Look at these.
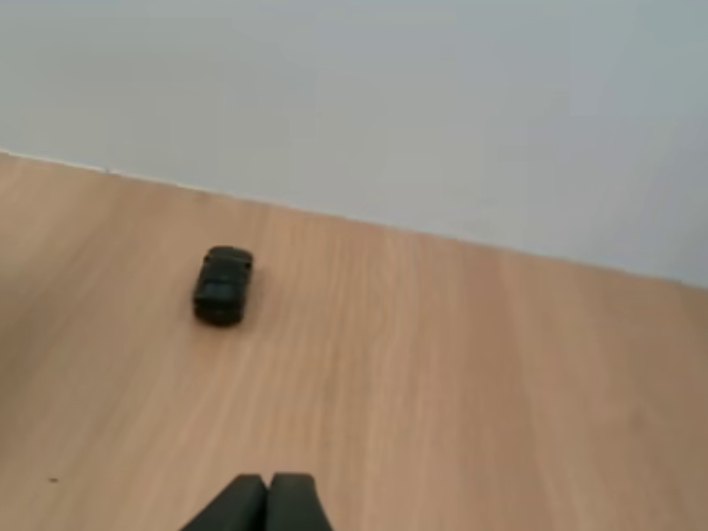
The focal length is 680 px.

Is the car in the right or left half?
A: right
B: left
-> B
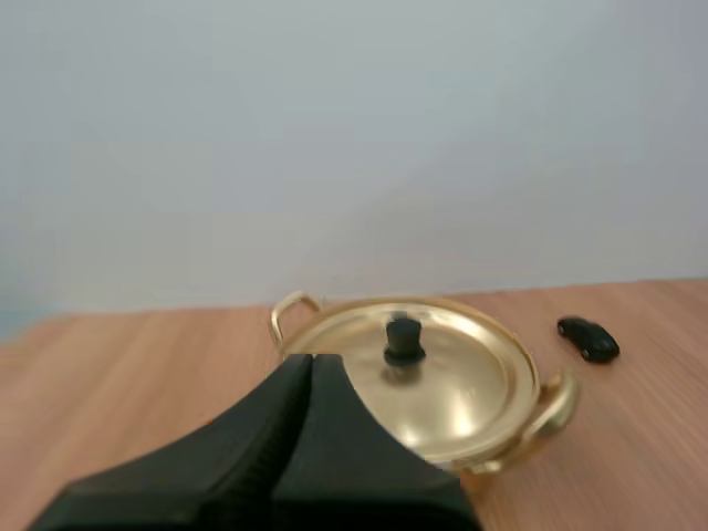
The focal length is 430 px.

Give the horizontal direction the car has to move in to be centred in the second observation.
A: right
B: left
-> B
